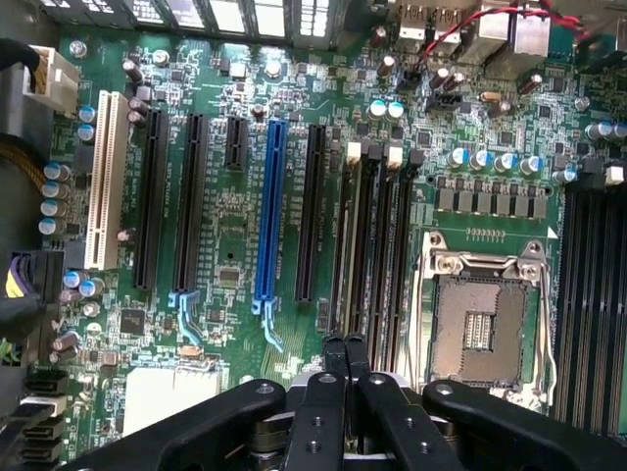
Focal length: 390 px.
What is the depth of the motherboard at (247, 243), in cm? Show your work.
True size ≈ 27.5 cm
Opposite edges: (46, 243), (561, 244)
Size in pixels = sqrt((561 - 46)^2 + (244 - 243)^2) = 515 px
Depth = focal length * true size / size in pixels = 390 * 27.5 / 515 = 20.8 cm
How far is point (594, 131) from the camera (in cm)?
20.9
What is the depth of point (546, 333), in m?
0.208
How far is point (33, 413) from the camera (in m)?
0.181
